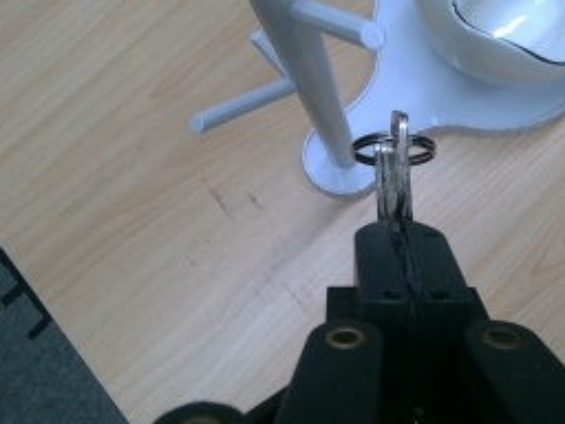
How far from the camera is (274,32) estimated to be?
170 millimetres

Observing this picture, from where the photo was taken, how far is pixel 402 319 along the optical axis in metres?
0.08

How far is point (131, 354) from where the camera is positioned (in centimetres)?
35.3

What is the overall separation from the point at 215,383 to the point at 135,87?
0.23 meters

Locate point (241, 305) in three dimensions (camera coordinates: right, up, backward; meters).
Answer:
(-0.028, -0.066, -0.341)

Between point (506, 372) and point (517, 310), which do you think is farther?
point (517, 310)

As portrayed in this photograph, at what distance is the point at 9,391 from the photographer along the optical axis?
3.490ft

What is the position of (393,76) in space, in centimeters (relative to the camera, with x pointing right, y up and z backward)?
(8.0, 9.6, -33.7)

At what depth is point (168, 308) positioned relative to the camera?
0.35 meters

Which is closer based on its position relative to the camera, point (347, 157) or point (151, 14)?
point (347, 157)

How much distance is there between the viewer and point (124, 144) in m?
0.39

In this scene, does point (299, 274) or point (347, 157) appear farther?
point (299, 274)

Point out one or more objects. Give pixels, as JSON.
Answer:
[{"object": "keys", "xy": [391, 179]}, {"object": "dark key ring", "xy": [398, 149]}]

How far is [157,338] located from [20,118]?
0.21 meters

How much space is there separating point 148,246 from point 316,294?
129 mm

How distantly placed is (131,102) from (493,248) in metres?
0.29

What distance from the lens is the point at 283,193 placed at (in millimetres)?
350

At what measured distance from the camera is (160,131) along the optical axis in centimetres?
38.2
